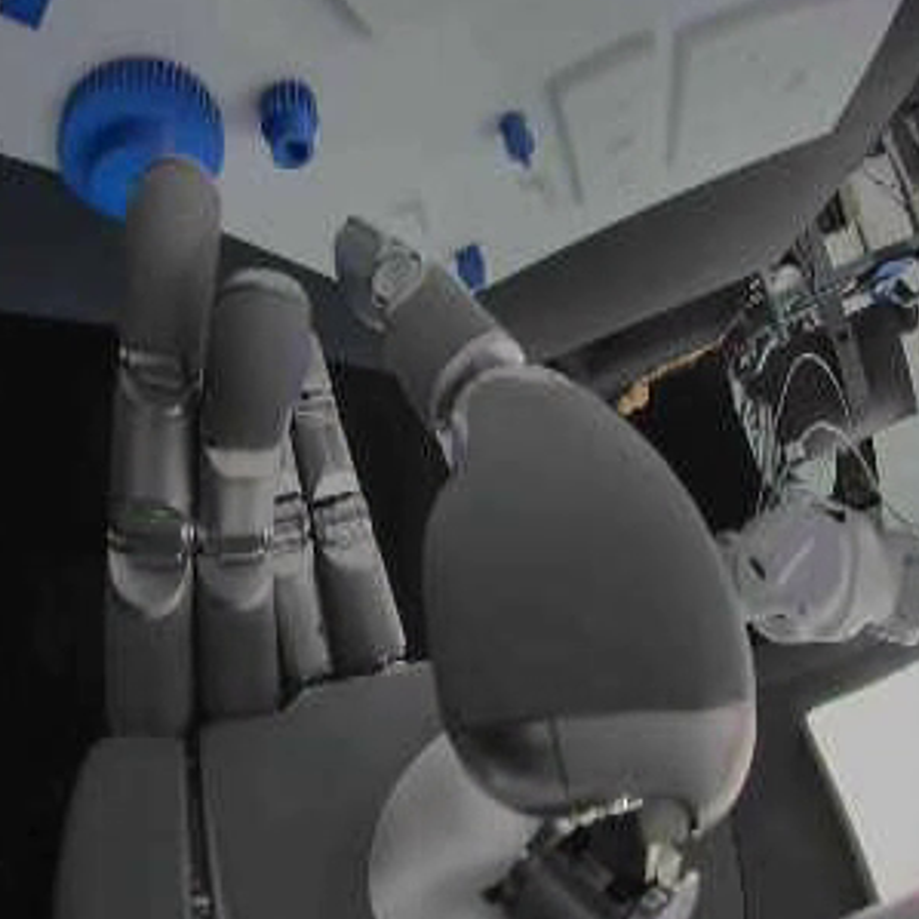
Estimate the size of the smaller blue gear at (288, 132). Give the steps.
Actual span ≈ 2.6 cm
Edges: (288, 81), (288, 167)
Span in the image = 167 − 81 = 86 px
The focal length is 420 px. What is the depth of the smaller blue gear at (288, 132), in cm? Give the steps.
Distance from the camera = focal length × actual span / span in the image = 420 × 2.6 / 86 = 12.7 cm
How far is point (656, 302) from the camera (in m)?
0.55
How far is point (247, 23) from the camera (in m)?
0.10
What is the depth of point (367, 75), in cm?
13.3
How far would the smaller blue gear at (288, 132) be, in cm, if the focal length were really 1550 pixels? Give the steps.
Distance from the camera = focal length × actual span / span in the image = 1550 × 2.6 / 86 = 46.9 cm
